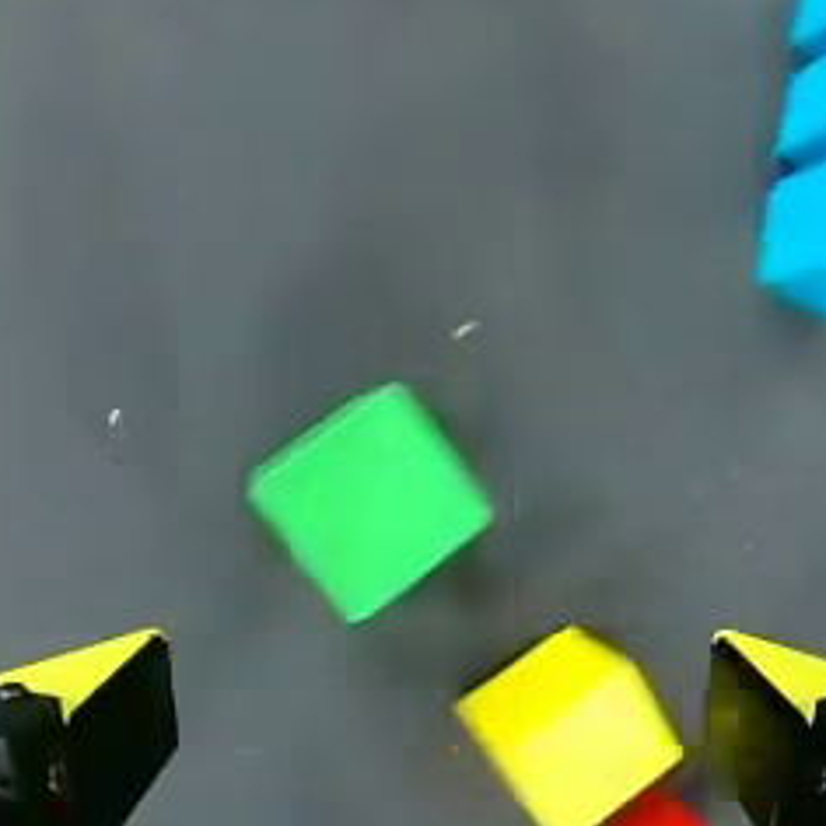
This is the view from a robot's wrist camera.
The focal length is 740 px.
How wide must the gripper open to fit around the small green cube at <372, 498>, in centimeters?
3.3 centimeters
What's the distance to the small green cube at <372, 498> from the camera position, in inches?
4.8 inches
